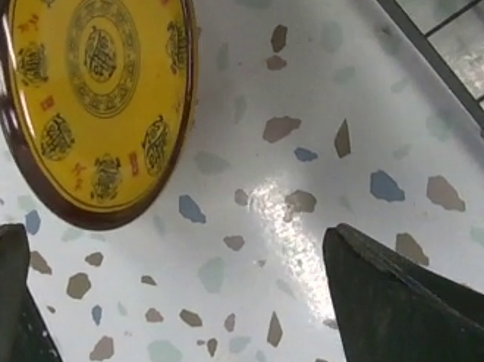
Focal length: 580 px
how much do we shift the wrist sideways to center the fingers on the plate near (94, 49)
Tell me briefly.
Answer:
Something like 3.7cm left.
How far must the end effector move forward until its tips are level with the plate near (94, 49)? Tell me briefly.
Answer:
Roughly 12.5cm ahead of the tips.
